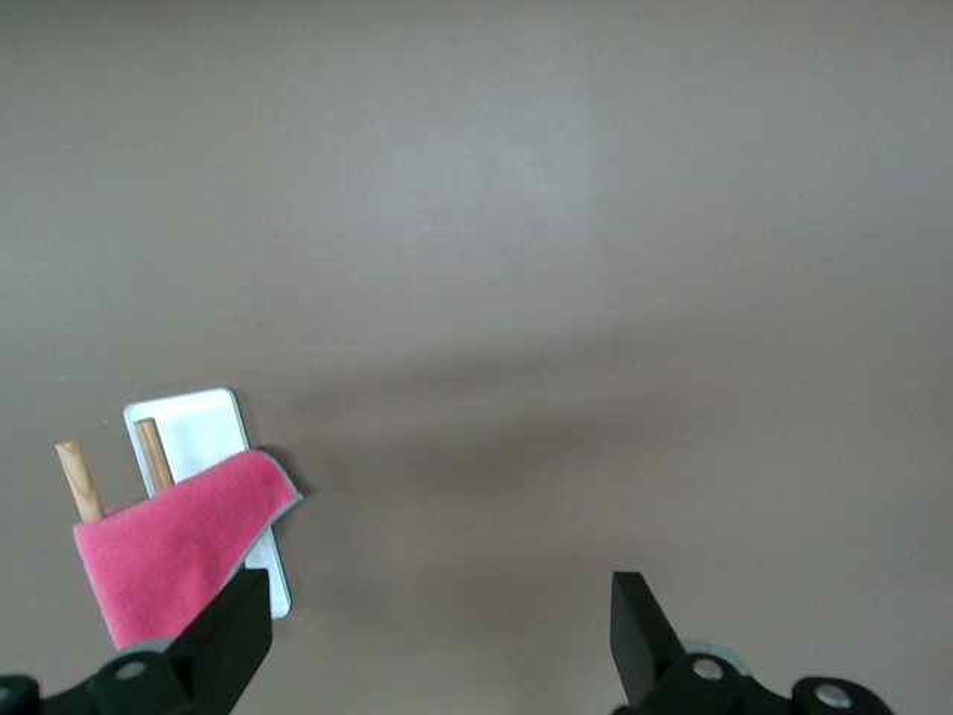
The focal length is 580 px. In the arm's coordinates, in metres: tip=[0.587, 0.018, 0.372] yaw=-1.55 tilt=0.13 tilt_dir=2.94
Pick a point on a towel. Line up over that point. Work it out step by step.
Towel: pixel (160, 557)
Where the gripper would land: (481, 345)
Gap right in the image ≈ -0.248 m
Gap up in the image ≈ -0.138 m
Image right, in the arm's axes = (cos(yaw), sin(yaw)) = (cos(-1.55), sin(-1.55)) = (0.021, -1.000)
Image up, in the arm's axes = (-sin(yaw), cos(yaw)) = (1.000, 0.021)
Move = gap right × image right + gap up × image up = -0.248 × (0.021, -1.000) + (-0.138) × (1.000, 0.021) = (-0.143, 0.245) m
Target = tip + move = (0.587, 0.018) + (-0.143, 0.245) = (0.444, 0.263) m
Length of the move = √((-0.143)² + 0.245²) = 0.284 m
Lined up to begin with (within 0.02 m)? 0.284 ≥ 0.02, so no
